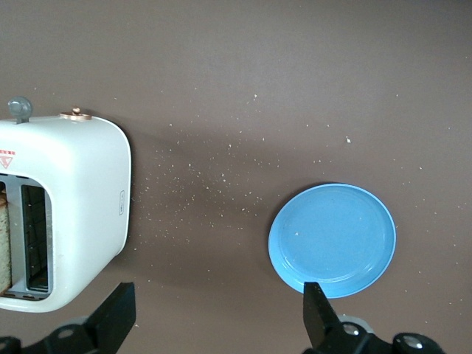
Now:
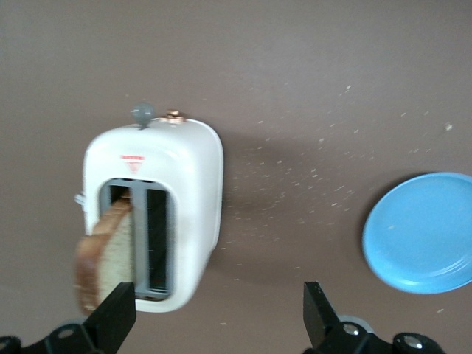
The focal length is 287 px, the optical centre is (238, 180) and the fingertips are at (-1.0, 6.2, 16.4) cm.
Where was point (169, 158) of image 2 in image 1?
[42, 155]
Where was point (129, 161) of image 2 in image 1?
[0, 155]
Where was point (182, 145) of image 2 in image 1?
[59, 142]
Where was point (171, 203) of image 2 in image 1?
[48, 200]
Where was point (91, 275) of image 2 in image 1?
out of view
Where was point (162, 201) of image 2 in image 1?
[42, 198]
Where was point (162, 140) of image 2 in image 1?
[37, 135]
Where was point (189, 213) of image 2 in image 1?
[65, 211]
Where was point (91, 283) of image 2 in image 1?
out of view
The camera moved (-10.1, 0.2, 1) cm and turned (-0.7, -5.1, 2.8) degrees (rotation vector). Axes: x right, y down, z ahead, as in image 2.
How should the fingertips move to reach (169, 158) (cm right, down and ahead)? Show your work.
In image 1: (42, 155)
Lens distortion: small
Without the rotation = (42, 155) rotated by (0.7, 5.1, -2.8) degrees = (76, 161)
Shift in x = 76 - 169 = -93 px
Pixels from centre = 76 - 238 = -162 px
Depth = (focal length * move right - pixels from centre * move ahead) / shift = (287 * (-10.1) - (-162) * 1) / (-93) = (-2898.7 - (-162)) / (-93) = -2736.7 / (-93) = 29.4 cm
Right of the camera = (x - centre x) * depth / focal length = (169 - 238) * 29.4 / 287 = -7.1 cm
Down from the camera = (y - centre y) * depth / focal length = (158 - 180) * 29.4 / 287 = -2.3 cm
From the fingertips = (right, down, depth) - fingertips = (-7.1, -2.3, 29.4) - (-1.0, 6.2, 16.4) = (-6.1, -8.5, 13.0) cm
Between the fingers? no
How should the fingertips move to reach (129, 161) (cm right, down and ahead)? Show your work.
In image 1: (0, 155)
Lens distortion: small
Without the rotation = (0, 155) rotated by (0.7, 5.1, -2.8) degrees = (39, 164)
Shift in x = 39 - 129 = -90 px
Pixels from centre = 39 - 238 = -199 px
Depth = (focal length * move right - pixels from centre * move ahead) / shift = (287 * (-10.1) - (-199) * 1) / (-90) = (-2898.7 - (-199)) / (-90) = -2699.7 / (-90) = 30.0 cm
Right of the camera = (x - centre x) * depth / focal length = (129 - 238) * 30.0 / 287 = -11.4 cm
Down from the camera = (y - centre y) * depth / focal length = (161 - 180) * 30.0 / 287 = -2.0 cm
From the fingertips = (right, down, depth) - fingertips = (-11.4, -2.0, 30.0) - (-1.0, 6.2, 16.4) = (-10.4, -8.2, 13.6) cm
Between the fingers? no
